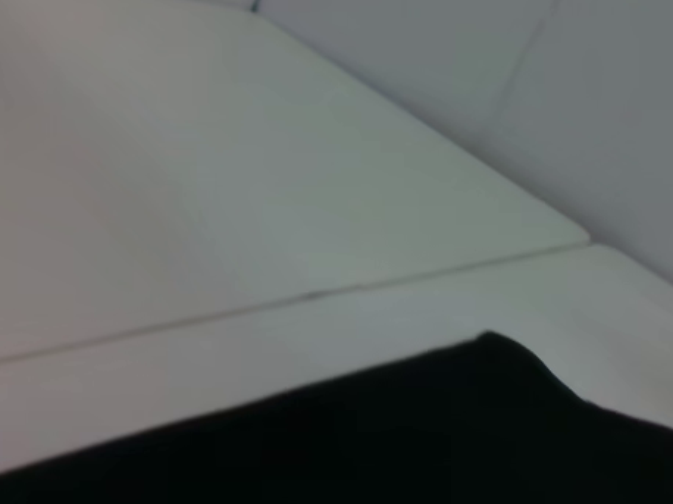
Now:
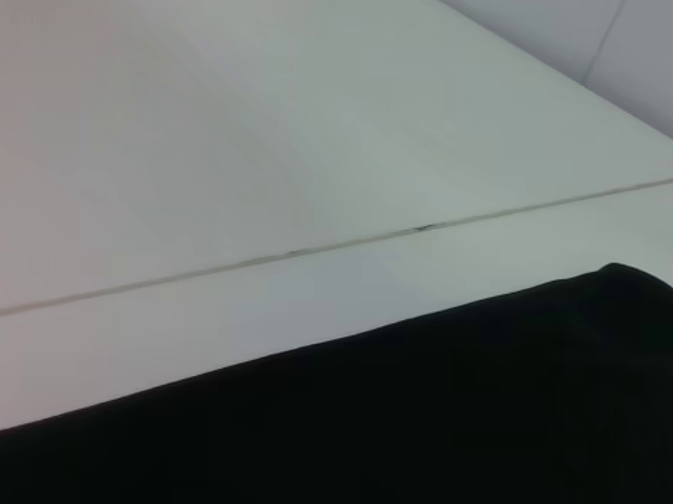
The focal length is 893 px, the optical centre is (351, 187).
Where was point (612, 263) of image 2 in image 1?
[487, 331]
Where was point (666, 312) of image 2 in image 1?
[535, 380]
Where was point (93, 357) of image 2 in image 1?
out of view
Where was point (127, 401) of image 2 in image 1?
[3, 473]
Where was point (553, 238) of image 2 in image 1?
[435, 306]
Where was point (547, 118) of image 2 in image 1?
[438, 187]
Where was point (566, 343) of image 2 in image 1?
[440, 410]
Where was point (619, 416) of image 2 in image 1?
[484, 482]
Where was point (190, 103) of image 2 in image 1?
[86, 167]
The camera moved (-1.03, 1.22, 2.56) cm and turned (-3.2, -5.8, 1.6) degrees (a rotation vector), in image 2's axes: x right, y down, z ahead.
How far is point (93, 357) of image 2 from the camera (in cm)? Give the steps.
Match in image 1: out of view, so can't triangulate
Depth ≈ 36.4 cm
